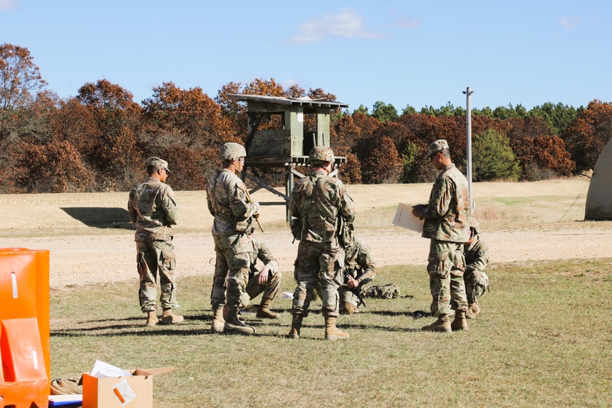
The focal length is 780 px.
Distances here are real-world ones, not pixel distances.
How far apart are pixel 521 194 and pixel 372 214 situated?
1348cm

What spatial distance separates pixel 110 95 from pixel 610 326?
4987 cm

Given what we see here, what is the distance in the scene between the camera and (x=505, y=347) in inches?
323

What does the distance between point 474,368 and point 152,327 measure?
424 cm

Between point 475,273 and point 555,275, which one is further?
point 555,275

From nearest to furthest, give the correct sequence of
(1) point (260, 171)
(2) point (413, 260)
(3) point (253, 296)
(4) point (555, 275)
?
(3) point (253, 296) → (4) point (555, 275) → (2) point (413, 260) → (1) point (260, 171)

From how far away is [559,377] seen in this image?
22.6ft

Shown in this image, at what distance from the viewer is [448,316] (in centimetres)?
923

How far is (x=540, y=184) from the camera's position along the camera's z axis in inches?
1852

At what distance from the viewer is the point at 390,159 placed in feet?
174

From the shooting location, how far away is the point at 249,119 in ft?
88.8

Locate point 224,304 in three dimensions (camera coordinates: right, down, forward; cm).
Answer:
(-98, 121, 938)

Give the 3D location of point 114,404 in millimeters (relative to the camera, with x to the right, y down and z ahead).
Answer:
(-1420, 1488, 5794)

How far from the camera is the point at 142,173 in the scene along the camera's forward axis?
1759 inches

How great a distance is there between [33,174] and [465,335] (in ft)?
105

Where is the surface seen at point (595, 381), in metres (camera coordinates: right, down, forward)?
(2.51, 1.54, 6.74)

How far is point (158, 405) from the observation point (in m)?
6.19

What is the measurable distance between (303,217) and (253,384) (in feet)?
8.52

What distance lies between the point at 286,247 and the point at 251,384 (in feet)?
41.8

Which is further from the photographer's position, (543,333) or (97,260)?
(97,260)

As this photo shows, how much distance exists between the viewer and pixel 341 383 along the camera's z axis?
681 centimetres

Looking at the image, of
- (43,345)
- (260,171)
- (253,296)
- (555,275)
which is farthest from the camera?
(260,171)

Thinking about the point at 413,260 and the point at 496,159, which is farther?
the point at 496,159
